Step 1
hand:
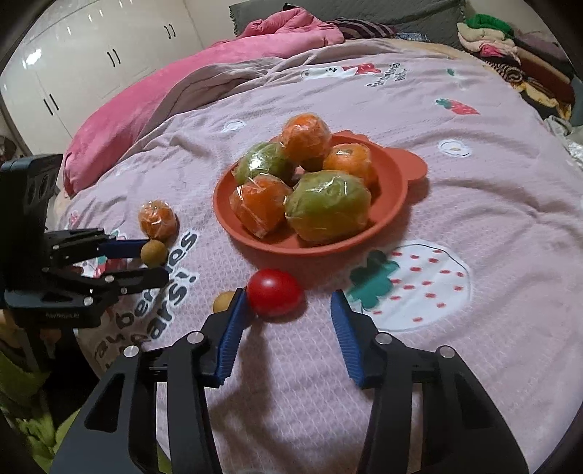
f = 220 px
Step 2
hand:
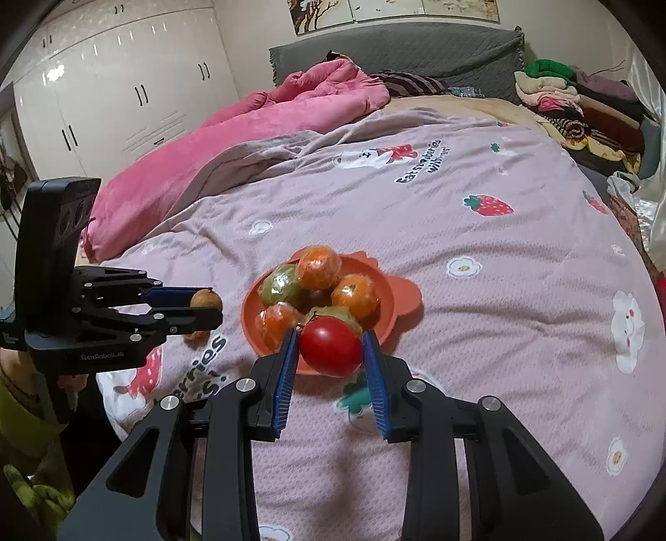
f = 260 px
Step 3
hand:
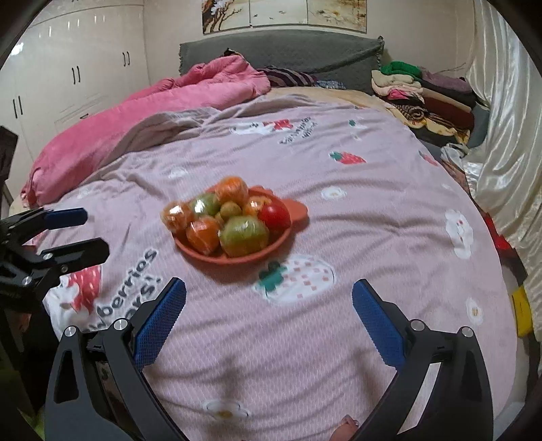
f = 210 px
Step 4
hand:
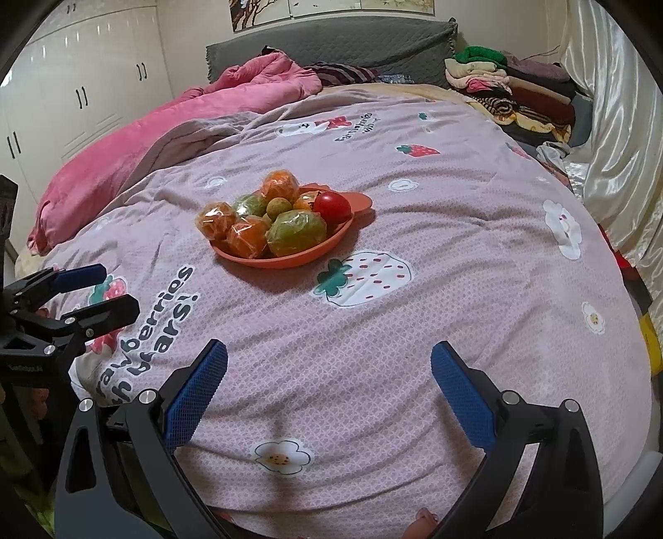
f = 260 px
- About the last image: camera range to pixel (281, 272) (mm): 218
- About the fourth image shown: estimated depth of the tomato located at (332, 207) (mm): 210
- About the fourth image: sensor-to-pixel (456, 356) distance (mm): 91
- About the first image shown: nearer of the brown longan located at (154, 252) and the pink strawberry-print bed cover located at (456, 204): pink strawberry-print bed cover
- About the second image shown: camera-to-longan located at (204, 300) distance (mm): 179
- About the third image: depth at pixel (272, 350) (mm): 147
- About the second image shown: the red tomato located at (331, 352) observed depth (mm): 111
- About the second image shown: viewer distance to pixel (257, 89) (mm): 2143
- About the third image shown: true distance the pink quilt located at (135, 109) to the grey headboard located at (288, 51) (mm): 1711
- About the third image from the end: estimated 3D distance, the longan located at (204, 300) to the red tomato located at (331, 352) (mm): 119
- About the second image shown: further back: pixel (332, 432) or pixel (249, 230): pixel (249, 230)
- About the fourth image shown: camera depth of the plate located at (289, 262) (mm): 197
